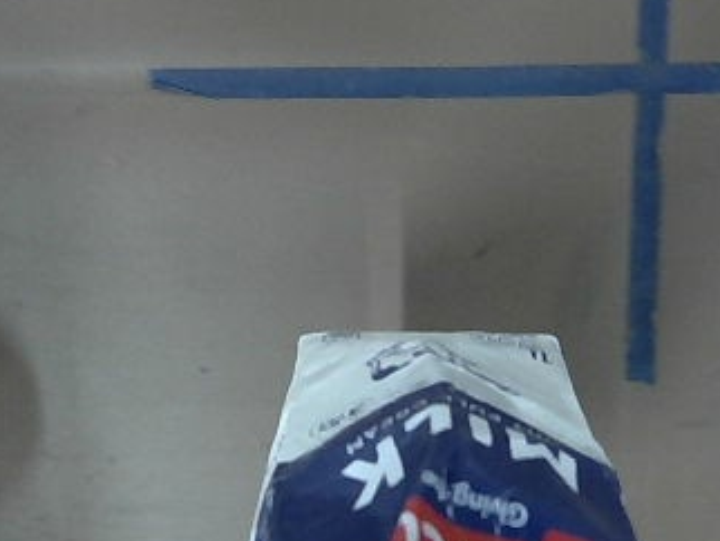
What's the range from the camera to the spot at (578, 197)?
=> 35.5 cm
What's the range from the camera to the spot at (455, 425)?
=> 18.7 cm
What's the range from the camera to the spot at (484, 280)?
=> 36.0 cm
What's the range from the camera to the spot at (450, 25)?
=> 35.0 cm
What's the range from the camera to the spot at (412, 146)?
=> 35.5 cm
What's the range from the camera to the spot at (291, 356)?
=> 36.7 cm
